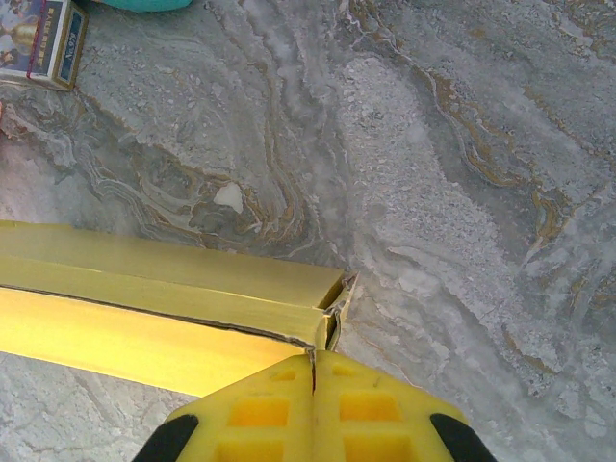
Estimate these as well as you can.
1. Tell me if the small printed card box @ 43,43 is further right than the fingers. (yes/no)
No
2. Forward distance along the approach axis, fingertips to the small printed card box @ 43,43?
I'd say 8.8 inches.
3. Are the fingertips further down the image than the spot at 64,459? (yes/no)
No.
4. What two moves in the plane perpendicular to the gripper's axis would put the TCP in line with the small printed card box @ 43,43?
You'd move 7.3 inches to the left and 3.1 inches up.
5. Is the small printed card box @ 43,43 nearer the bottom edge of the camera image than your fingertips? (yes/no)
No.
